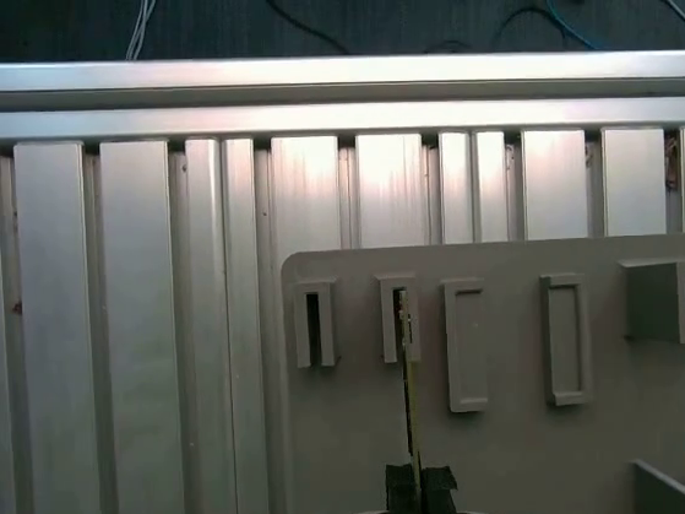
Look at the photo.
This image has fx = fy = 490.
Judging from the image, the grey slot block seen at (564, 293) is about 5.8 cm long.
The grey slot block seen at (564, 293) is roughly 2.0 cm across.
